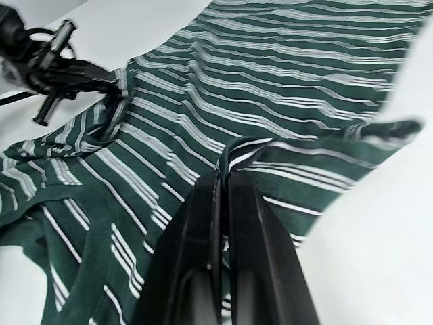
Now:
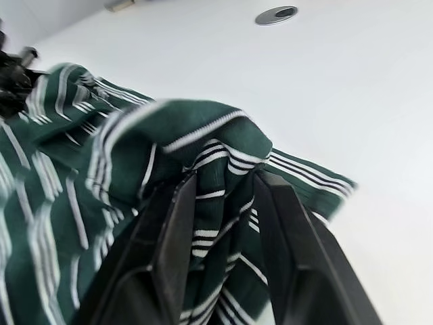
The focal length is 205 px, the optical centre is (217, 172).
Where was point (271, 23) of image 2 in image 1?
out of view
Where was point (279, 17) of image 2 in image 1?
out of view
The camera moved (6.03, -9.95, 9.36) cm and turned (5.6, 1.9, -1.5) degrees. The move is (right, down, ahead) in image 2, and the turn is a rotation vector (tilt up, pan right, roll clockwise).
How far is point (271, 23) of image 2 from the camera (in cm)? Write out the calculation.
Same point in image 1: out of view, so can't triangulate
Estimated depth ≈ 27.8 cm
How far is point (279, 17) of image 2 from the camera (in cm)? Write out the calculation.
Same point in image 1: out of view, so can't triangulate
Estimated depth ≈ 27.9 cm
